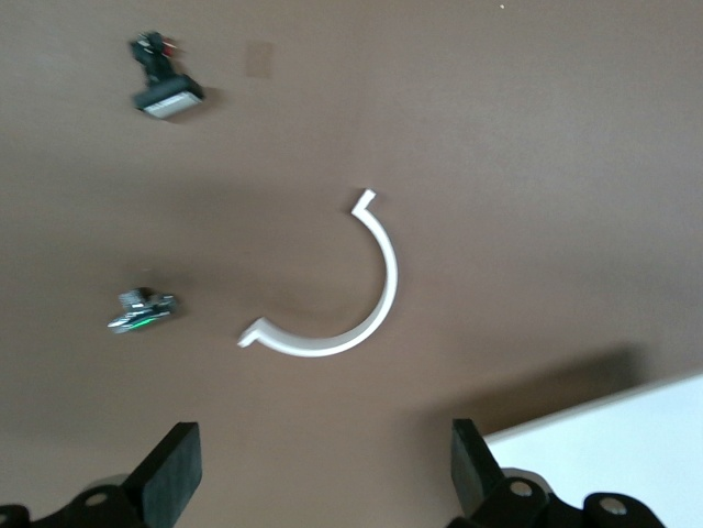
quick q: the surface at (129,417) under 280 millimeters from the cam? nope
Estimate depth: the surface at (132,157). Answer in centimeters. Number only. 38.7
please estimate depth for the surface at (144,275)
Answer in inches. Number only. 16.4
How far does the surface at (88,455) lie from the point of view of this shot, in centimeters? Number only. 46.6
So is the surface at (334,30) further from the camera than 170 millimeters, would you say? yep
